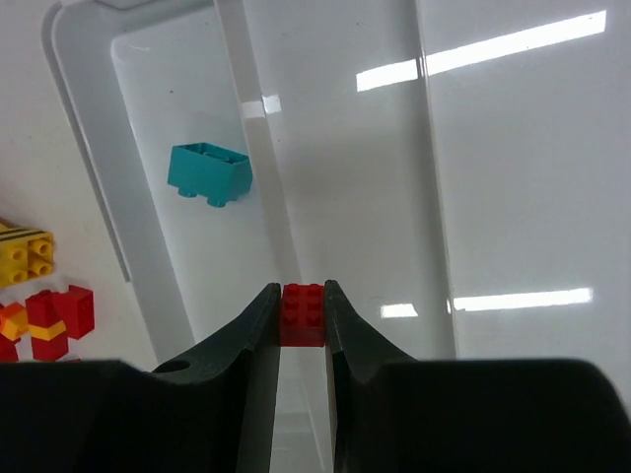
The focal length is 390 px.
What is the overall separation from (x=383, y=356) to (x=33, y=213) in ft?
0.91

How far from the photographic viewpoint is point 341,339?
0.290ft

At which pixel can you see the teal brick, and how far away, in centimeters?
(209, 174), 18.6 centimeters

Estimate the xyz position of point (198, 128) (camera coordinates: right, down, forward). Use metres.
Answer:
(-0.065, -0.060, 0.212)

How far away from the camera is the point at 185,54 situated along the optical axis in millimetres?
201

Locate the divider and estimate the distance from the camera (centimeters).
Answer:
(258, 148), 20.8 centimeters

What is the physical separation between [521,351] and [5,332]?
0.34 metres

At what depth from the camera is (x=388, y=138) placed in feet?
0.64

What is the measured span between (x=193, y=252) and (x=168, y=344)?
57 millimetres

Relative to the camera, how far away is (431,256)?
0.679 feet

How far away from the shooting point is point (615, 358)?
20.5 centimetres

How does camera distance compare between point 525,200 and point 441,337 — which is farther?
point 441,337

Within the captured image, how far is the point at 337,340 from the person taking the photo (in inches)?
3.49

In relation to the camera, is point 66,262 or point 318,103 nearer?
point 318,103

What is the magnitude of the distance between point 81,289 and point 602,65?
1.065 ft

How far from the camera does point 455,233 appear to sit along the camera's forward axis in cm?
20.1

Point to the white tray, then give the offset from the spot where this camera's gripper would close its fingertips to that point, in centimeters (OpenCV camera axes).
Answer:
(94, 168), offset (-10.8, -5.5, 4.6)

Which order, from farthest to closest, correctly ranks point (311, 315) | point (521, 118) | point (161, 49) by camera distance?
point (161, 49) > point (521, 118) > point (311, 315)

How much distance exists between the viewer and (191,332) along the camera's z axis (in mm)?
251

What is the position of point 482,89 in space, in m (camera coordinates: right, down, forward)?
(0.076, -0.069, 0.178)
